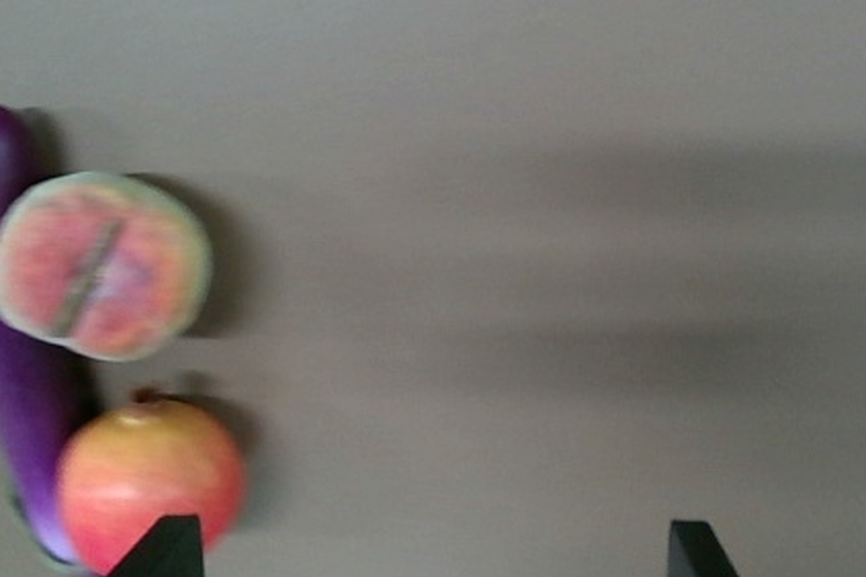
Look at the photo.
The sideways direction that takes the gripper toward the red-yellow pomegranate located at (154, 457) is left.
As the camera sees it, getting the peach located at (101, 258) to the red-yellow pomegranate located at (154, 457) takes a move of 6 mm to the right, 85 mm down and 33 mm forward.
